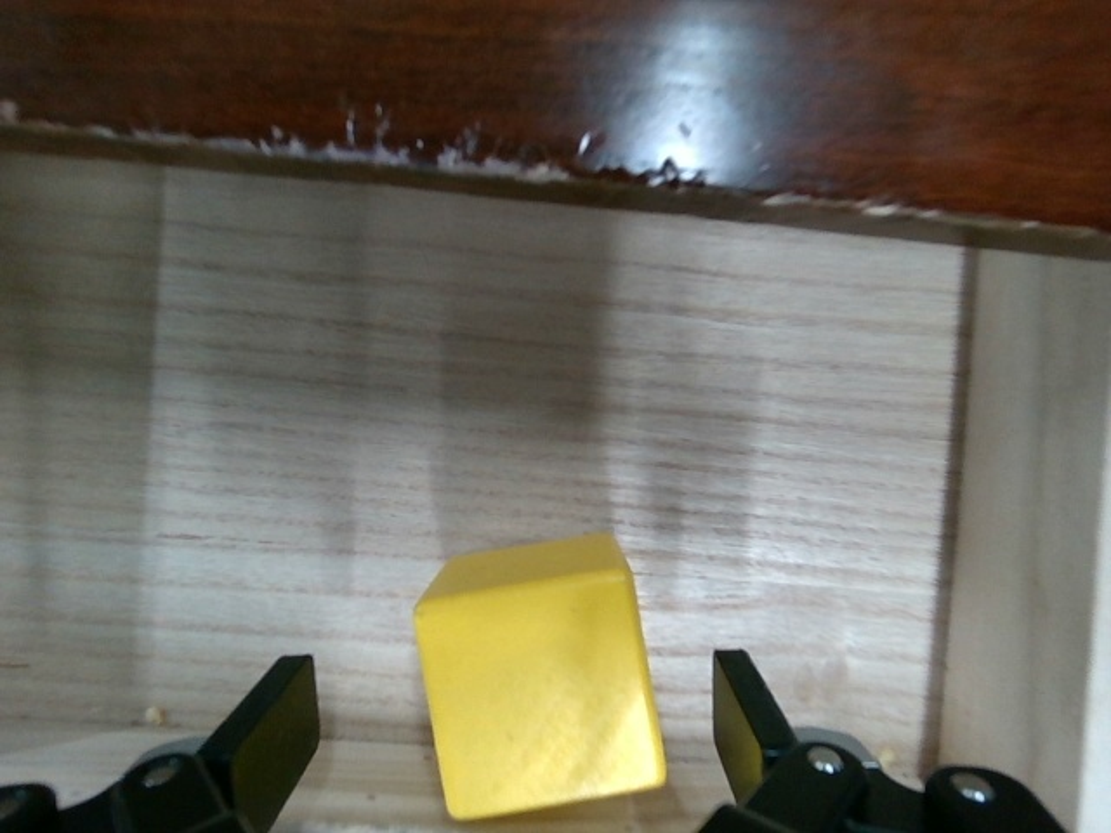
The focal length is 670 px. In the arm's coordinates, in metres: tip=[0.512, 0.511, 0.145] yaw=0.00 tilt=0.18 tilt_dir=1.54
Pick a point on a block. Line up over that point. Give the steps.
Block: at (544, 674)
Going straight down, the gripper lands at: (515, 663)
Gap right in the image ≈ 0.007 m
Gap up in the image ≈ 0.003 m
Image right, in the arm's axes = (cos(yaw), sin(yaw)) = (cos(0.00), sin(0.00)) = (1.000, 0.000)
Image up, in the arm's axes = (-sin(yaw), cos(yaw)) = (0.000, 1.000)
Move = gap right × image right + gap up × image up = 0.007 × (1.000, 0.000) + 0.003 × (0.000, 1.000) = (0.007, 0.003) m
New position = tip + move = (0.512, 0.511) + (0.007, 0.003) = (0.519, 0.514) m
Distance to move = √(0.007² + 0.003²) = 0.008 m
Lined up already (within 0.02 m)? 0.008 < 0.02, so yes
